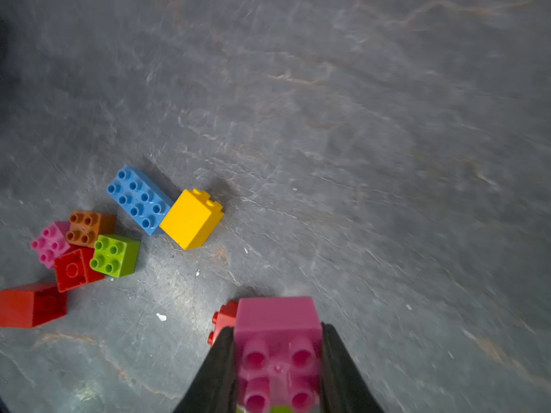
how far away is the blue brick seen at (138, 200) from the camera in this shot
219 mm

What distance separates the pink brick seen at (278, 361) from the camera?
81 mm

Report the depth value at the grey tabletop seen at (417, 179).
205 mm

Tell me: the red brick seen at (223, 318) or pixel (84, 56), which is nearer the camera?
the red brick seen at (223, 318)

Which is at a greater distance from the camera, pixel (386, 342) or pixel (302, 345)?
pixel (386, 342)

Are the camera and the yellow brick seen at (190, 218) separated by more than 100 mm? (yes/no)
yes

